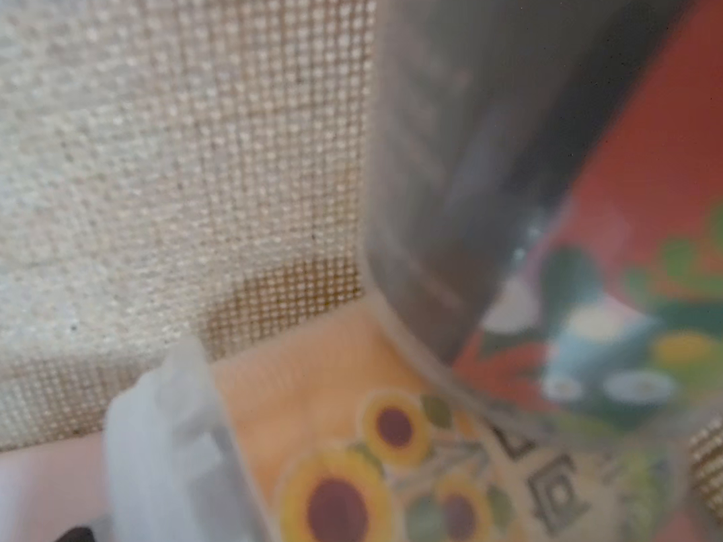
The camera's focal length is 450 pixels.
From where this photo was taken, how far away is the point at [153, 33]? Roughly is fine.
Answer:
0.07 metres from the camera.
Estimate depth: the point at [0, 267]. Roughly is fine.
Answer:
That's 0.08 metres.
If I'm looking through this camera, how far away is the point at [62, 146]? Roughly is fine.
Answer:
That's 0.07 metres.
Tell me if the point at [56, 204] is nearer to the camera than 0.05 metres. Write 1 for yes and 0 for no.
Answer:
0
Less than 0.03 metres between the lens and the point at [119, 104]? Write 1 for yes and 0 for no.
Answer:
0
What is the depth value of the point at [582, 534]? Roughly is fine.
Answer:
It's roughly 0.08 metres from the lens.
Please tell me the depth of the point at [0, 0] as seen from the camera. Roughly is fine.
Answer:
Maybe 0.06 metres.
